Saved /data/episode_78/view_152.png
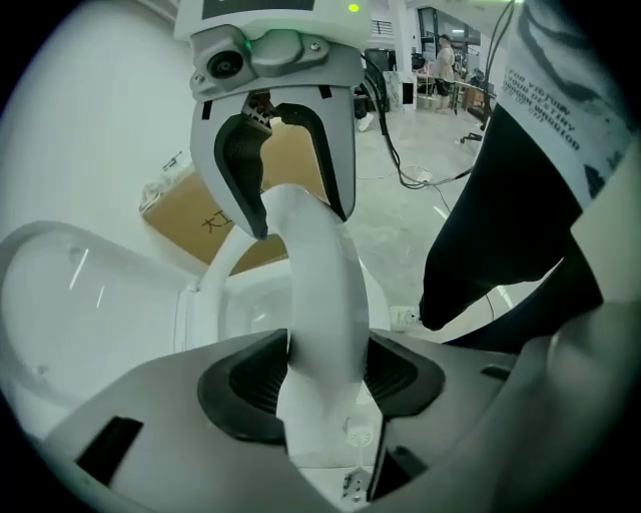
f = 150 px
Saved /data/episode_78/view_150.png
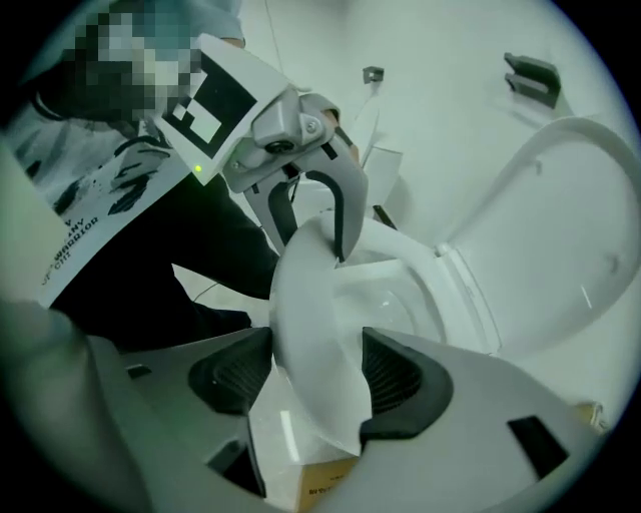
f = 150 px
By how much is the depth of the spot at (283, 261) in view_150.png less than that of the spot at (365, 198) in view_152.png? 90.8 cm
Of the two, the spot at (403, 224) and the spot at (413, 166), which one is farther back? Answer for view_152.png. the spot at (413, 166)
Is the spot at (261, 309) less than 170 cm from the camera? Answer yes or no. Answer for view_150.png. yes
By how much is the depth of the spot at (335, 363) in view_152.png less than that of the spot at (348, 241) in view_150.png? 5.5 cm
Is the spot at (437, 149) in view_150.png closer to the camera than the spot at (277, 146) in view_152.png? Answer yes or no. no
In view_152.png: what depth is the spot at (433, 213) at 83.2 cm
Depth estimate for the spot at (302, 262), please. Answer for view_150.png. 12.9 cm
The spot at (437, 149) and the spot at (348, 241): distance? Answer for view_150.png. 84.8 cm
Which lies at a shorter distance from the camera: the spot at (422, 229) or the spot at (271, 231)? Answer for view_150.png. the spot at (271, 231)
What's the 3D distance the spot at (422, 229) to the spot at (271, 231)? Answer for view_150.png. 88.4 cm
